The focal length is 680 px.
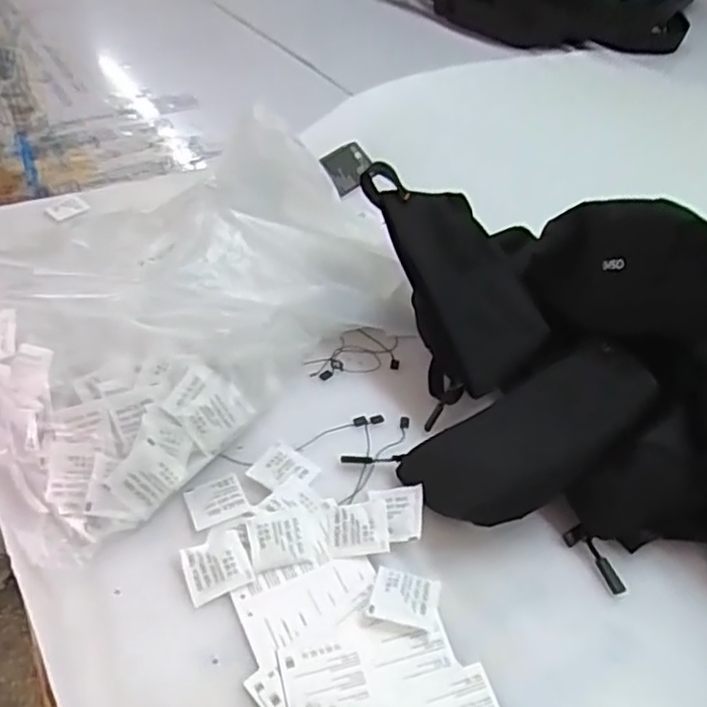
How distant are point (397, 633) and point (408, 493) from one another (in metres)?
0.100

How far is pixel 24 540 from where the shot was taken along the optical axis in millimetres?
450

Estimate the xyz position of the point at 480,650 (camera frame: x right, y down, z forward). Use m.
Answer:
(0.077, 0.179, 0.409)

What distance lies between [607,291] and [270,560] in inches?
12.56

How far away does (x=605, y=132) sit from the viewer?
123.9cm

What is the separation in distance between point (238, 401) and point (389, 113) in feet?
2.232

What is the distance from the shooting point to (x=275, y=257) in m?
0.536

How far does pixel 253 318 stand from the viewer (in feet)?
1.633

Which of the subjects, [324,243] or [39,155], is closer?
[324,243]

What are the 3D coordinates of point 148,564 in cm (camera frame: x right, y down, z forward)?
(-13.5, 14.0, 44.8)

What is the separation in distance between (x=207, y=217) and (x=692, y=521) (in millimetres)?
408

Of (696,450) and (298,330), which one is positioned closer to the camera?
(696,450)

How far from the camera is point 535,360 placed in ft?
1.774

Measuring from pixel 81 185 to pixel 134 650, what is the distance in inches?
25.10

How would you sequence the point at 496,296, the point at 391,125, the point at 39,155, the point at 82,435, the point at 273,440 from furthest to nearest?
the point at 391,125
the point at 39,155
the point at 496,296
the point at 273,440
the point at 82,435

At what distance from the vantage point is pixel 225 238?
51.3 centimetres

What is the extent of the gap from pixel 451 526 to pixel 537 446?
81 mm

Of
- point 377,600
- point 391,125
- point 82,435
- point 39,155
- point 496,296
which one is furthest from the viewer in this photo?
point 391,125

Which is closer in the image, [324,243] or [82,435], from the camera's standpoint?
[82,435]

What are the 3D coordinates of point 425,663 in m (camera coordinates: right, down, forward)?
(0.042, 0.183, 0.399)

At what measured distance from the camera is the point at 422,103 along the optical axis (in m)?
1.057

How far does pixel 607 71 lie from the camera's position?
1.225 metres

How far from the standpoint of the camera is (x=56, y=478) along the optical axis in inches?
18.37
